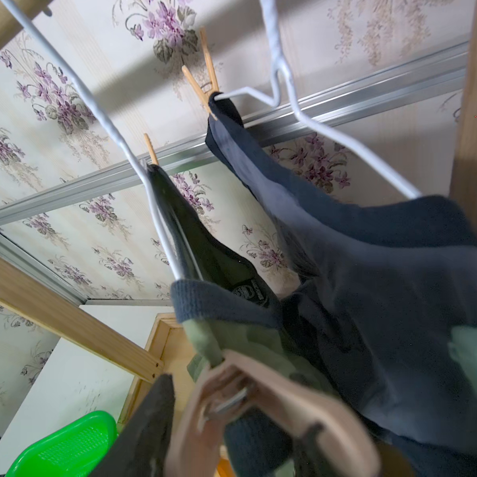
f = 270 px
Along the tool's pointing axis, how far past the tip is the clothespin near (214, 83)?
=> Roughly 25.0 centimetres ahead of the tips.
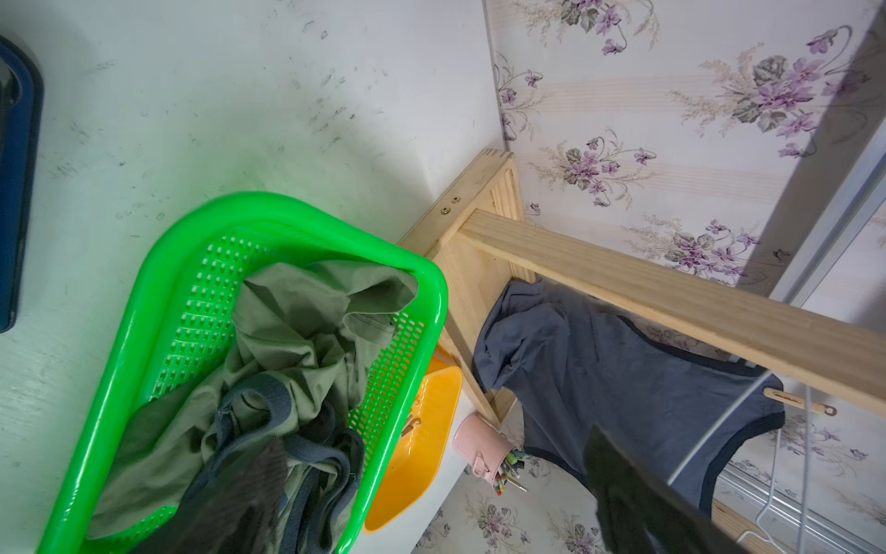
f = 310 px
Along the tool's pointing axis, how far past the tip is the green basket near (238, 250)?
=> Roughly 18.7 centimetres ahead of the tips.
